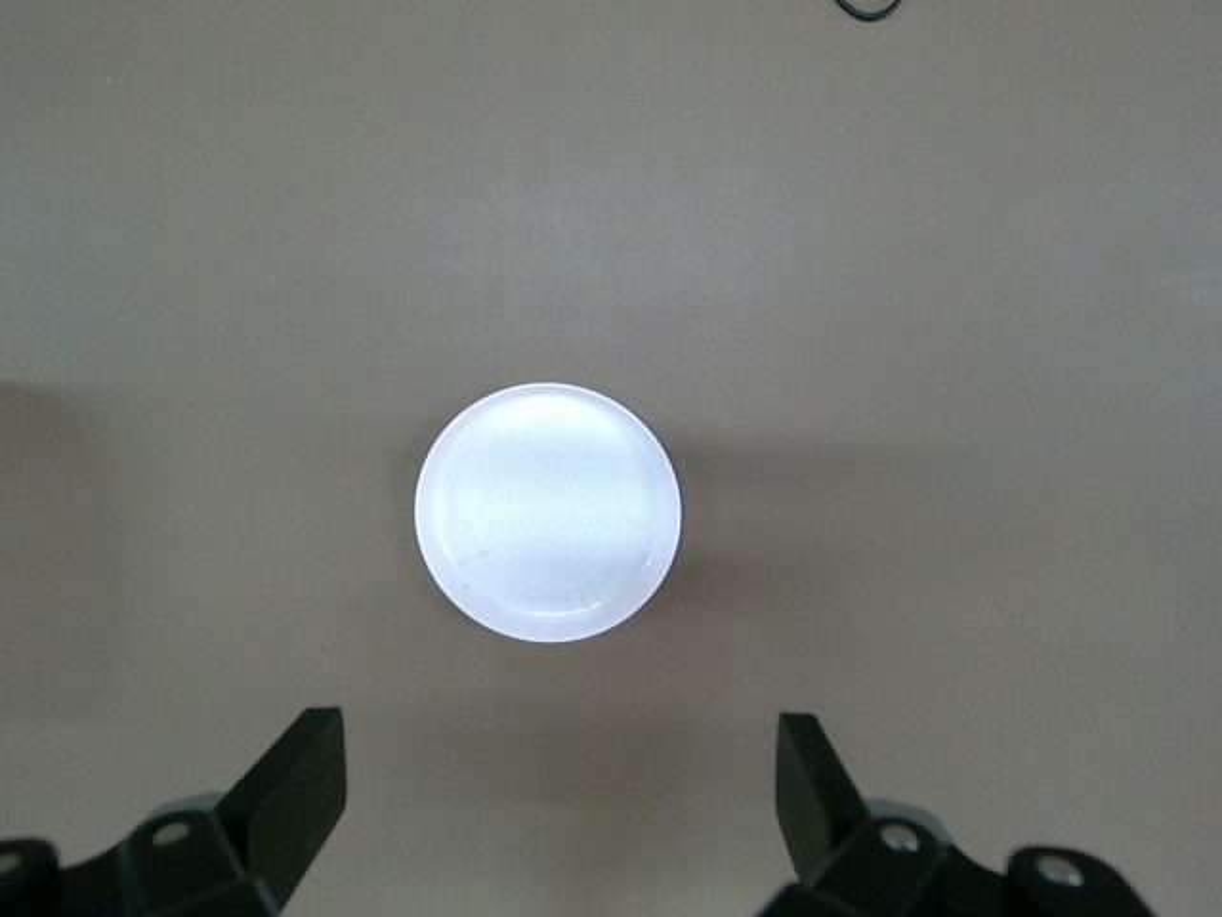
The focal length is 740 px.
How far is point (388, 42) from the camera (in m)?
0.481
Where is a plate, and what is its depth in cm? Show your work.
Position in the image: (548, 511)
Edges: (455, 419), (640, 604)
Size in the image = sqrt((640 - 455)**2 + (604 - 419)**2) = 262 px
True size ~ 18.3 cm
Distance from the camera = focal length * true size / size in the image = 740 * 18.3 / 262 = 51.7 cm
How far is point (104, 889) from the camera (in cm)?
10.0
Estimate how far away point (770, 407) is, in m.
0.519
